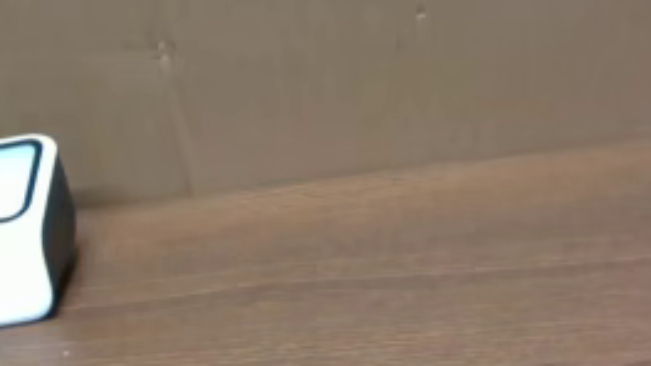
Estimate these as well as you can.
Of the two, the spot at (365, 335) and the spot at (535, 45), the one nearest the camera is the spot at (365, 335).
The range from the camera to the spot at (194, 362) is 434mm.
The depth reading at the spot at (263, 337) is 447mm.
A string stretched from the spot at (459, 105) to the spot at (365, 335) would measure 235mm.
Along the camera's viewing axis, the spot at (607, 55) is 591mm out.
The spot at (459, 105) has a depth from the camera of 610mm.
